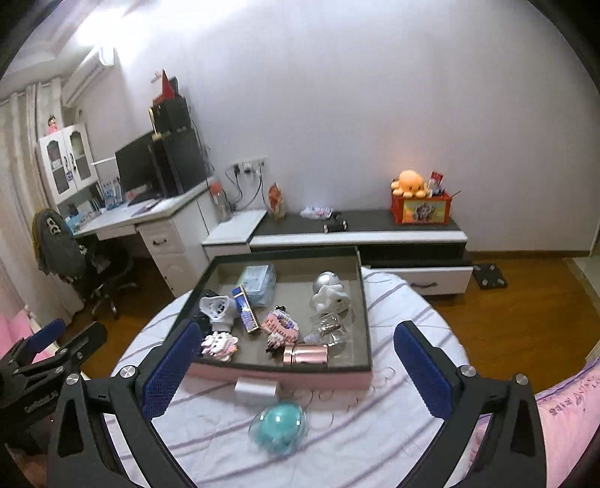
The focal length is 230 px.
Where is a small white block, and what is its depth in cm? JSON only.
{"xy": [257, 389], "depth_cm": 23.2}
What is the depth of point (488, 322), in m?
0.922
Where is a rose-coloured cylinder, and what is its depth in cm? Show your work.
Position in the image: (306, 354)
Endpoints: (283, 354), (328, 353)
Apparent span = sqrt((328 - 283)**2 + (354 - 353)**2) = 45 px
Actual span ~ 5.1 cm
Distance = focal length * actual span / apparent span = 230 * 5.1 / 45 = 26.1 cm
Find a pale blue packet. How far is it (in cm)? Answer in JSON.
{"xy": [259, 279], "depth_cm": 40.0}
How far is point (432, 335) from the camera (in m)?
0.278
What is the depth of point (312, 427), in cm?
21.2
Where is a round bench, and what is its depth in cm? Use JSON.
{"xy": [394, 443], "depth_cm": 17.2}
